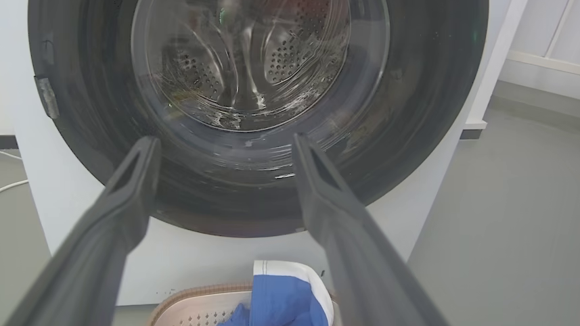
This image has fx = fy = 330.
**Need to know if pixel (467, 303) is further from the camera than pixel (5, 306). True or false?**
True.

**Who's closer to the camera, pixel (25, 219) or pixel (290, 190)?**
pixel (290, 190)

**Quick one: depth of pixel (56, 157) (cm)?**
38.9

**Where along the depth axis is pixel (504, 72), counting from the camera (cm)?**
170.7

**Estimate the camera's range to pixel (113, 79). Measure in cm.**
34.5

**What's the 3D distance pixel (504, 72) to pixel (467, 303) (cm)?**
139.4

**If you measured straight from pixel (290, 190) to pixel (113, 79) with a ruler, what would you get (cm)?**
26.2

